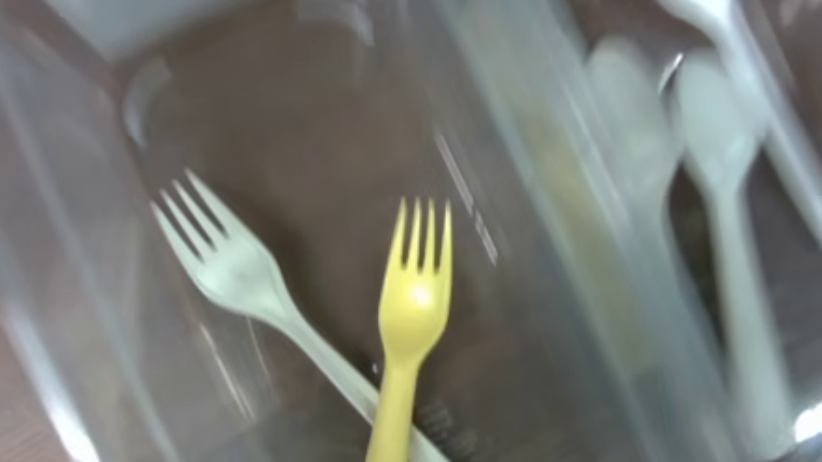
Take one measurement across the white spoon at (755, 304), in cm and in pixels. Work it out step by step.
Physical size ≈ 16.4 cm
Opposite edges: (704, 53), (786, 453)
Size in the image = √((786 − 704)² + (453 − 53)²) = 408 px
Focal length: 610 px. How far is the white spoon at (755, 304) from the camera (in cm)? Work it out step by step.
Distance = focal length × physical size ÷ size in the image = 610 × 16.4 ÷ 408 = 24.5 cm
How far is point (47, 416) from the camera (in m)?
0.23
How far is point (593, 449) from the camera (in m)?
0.24
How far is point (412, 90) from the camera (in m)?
0.24
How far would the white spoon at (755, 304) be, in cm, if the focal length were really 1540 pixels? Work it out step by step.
Distance = focal length × physical size ÷ size in the image = 1540 × 16.4 ÷ 408 = 61.9 cm
